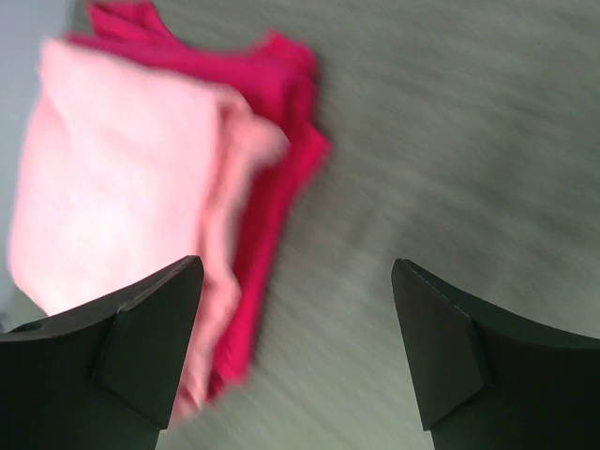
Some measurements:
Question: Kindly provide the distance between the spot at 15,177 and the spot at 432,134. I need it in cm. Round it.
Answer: 42

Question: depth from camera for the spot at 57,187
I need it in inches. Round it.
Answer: 10

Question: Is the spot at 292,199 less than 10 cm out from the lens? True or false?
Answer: false

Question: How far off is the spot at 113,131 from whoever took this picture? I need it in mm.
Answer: 219

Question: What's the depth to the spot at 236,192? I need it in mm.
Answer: 184

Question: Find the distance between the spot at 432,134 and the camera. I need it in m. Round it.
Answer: 0.17

